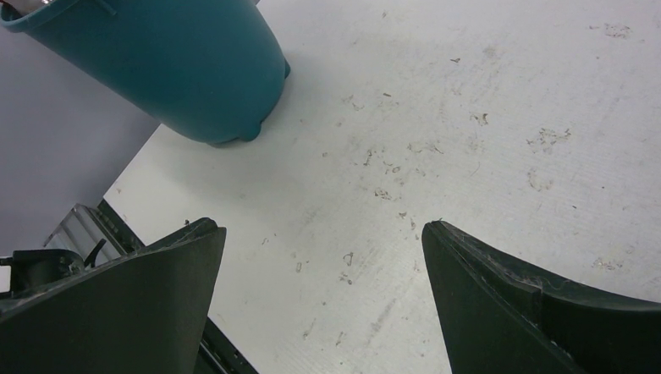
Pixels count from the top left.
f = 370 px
Depth ordering question: the spot at pixel x=531, y=56 in front of the spot at pixel x=84, y=353 relative to the camera?
=> No.
Depth ordering question: the spot at pixel x=394, y=344 in front of the spot at pixel x=220, y=12 relative to the camera?
=> Yes.
Depth ordering question: the spot at pixel x=279, y=316 in front of the spot at pixel x=564, y=156 relative to the camera?
=> No.
25 cm — is the spot at pixel x=453, y=262 closer than that to the camera?
=> Yes.
The spot at pixel x=564, y=156 to the spot at pixel x=531, y=56, how far?
=> 13 cm.
